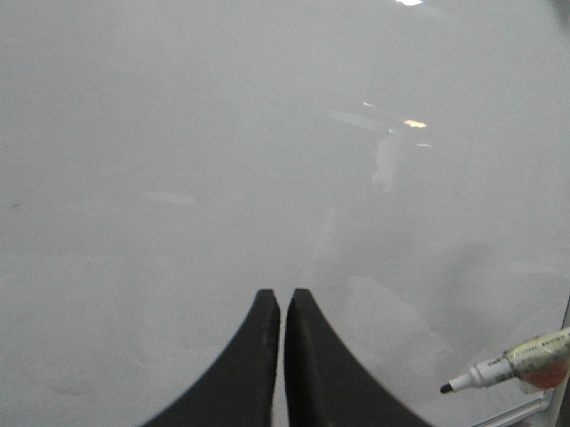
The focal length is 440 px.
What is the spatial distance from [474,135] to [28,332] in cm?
34.2

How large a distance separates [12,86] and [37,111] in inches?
0.46

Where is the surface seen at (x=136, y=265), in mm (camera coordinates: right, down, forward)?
(-69, 32, 203)

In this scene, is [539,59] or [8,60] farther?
[539,59]

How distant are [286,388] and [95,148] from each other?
0.13 meters

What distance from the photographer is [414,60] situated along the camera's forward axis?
0.982ft

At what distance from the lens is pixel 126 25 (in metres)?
0.18

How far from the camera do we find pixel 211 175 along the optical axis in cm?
21.7

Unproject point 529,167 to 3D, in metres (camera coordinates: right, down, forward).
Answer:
(0.246, -0.028, 0.446)

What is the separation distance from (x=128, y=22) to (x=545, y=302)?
56.1 cm

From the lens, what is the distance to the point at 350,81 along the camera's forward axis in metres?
0.26

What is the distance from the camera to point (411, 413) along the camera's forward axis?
0.07 meters

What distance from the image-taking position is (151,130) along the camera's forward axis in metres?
0.20

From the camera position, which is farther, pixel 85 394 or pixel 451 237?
pixel 451 237

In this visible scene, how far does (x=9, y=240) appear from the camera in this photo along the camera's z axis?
17.0 centimetres

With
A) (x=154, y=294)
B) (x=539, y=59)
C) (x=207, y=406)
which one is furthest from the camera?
(x=539, y=59)

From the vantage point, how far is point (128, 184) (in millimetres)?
193
